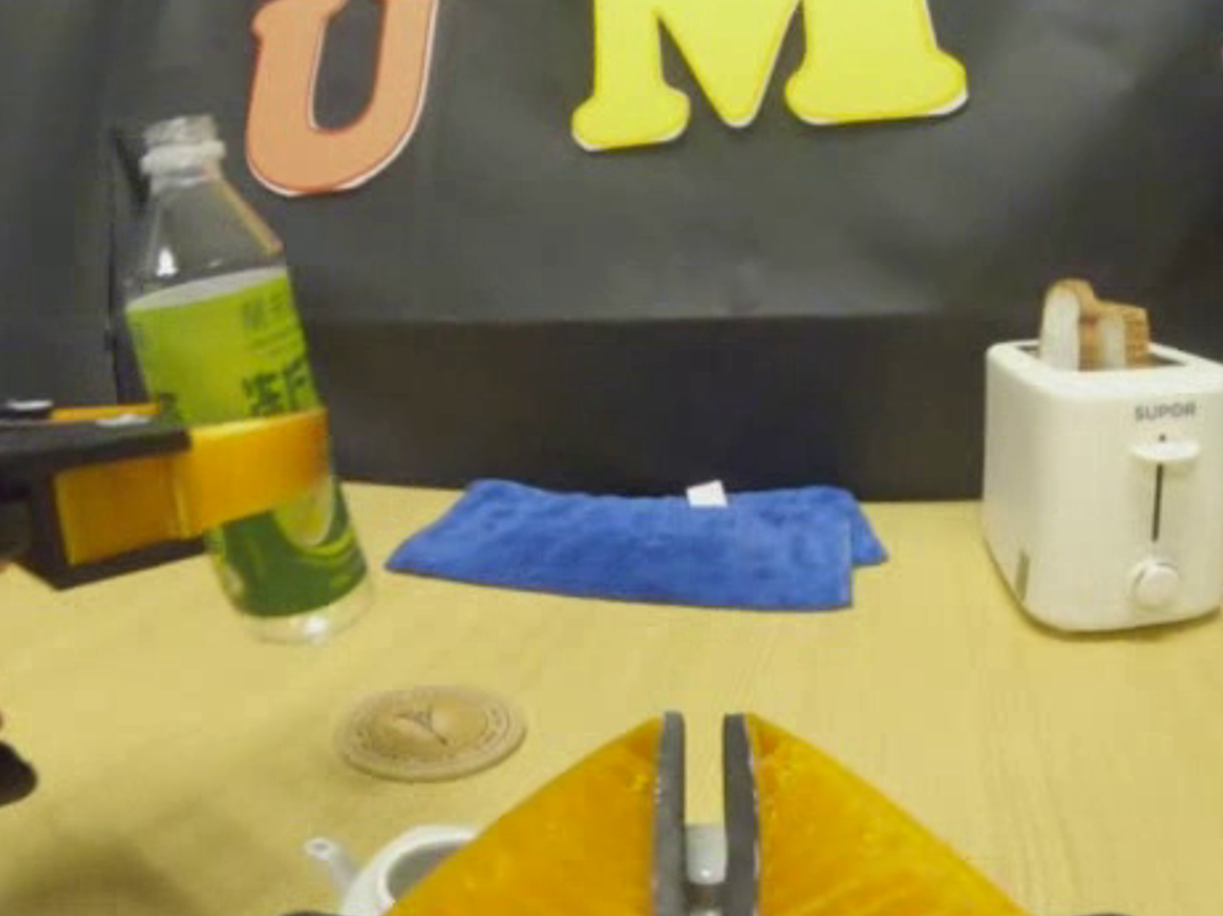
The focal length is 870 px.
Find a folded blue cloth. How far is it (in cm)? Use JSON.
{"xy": [638, 545], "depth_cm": 65.5}
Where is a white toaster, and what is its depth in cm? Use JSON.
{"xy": [1110, 479], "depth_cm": 42.8}
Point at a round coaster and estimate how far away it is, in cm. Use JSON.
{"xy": [431, 731], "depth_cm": 39.5}
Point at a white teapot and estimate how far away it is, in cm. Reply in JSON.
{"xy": [372, 869], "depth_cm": 20.4}
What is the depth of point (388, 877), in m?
0.20
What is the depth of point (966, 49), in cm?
63.5
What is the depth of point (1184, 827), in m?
0.27
